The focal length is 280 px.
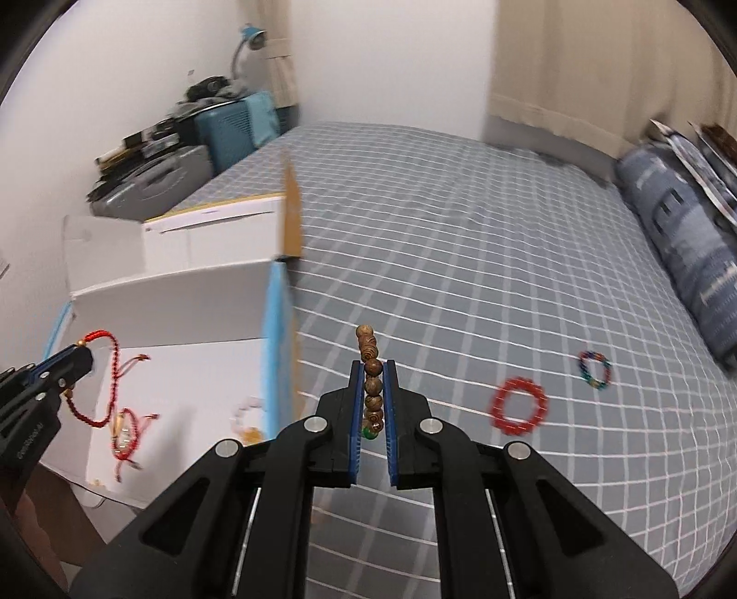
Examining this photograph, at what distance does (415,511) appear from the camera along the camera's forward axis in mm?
205

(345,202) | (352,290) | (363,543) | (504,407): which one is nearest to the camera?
(363,543)

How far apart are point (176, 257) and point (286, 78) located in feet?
3.15

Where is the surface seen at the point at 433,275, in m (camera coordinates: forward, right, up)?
(0.448, 0.090, 0.039)

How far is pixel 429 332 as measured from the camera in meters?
0.36

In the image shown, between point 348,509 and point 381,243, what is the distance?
0.43 metres

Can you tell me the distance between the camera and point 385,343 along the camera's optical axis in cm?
34.4

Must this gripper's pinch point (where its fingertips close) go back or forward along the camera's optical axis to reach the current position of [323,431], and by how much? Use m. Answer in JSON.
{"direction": "back", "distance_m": 0.059}

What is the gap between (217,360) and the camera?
311 mm

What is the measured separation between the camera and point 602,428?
0.24m

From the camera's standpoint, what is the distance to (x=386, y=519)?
200 millimetres

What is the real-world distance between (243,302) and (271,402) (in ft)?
0.52

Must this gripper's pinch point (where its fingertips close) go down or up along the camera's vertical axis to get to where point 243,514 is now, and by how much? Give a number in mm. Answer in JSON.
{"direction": "down", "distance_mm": 17}

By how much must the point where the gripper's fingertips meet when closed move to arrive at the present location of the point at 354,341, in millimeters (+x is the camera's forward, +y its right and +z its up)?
(215, -28, -14)

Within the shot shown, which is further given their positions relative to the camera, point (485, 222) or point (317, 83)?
point (317, 83)

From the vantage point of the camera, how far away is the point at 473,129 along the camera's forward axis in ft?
3.04

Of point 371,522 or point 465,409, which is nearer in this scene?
point 371,522

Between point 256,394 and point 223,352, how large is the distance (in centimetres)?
8.0

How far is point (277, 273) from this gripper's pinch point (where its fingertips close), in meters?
0.17

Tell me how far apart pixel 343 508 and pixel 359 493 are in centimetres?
2.2

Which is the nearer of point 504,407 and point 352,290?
point 504,407

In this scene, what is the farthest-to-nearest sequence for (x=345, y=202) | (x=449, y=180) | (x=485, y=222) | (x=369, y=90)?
(x=369, y=90), (x=449, y=180), (x=345, y=202), (x=485, y=222)

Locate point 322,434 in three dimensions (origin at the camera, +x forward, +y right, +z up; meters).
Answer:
(0.070, -0.015, -0.036)

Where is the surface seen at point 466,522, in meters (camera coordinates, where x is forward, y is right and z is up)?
(0.041, 0.018, -0.044)

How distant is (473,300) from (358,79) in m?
1.07

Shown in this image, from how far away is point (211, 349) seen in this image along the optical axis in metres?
0.32

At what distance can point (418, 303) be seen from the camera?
1.304ft
